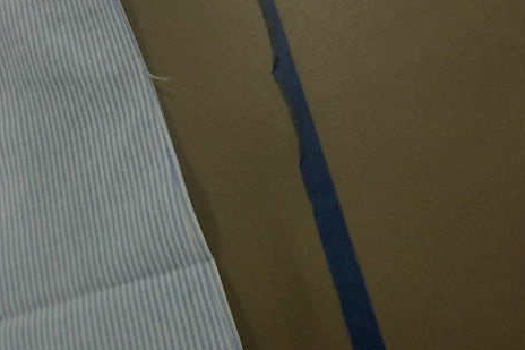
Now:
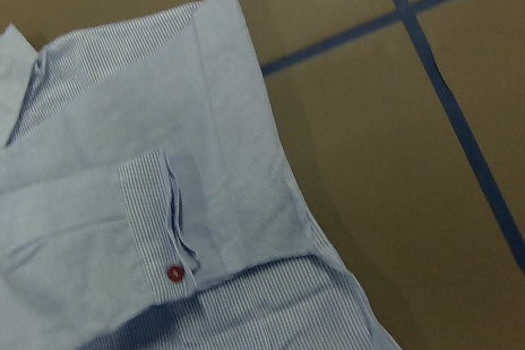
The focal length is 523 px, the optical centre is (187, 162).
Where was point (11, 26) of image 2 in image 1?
out of view
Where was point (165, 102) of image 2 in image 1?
out of view
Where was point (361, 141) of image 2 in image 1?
out of view
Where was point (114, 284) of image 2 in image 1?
out of view
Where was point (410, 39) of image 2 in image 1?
out of view
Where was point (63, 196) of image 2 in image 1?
out of view
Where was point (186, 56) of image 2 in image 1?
out of view
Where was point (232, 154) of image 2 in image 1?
out of view
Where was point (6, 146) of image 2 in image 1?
out of view
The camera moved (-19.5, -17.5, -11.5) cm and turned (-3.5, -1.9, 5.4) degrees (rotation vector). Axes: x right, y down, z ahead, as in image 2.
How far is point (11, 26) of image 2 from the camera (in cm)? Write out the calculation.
Same point in image 1: out of view, so can't triangulate
Depth ≈ 50.1 cm
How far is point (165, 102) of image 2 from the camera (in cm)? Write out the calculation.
Same point in image 1: out of view, so can't triangulate
Depth ≈ 43.7 cm
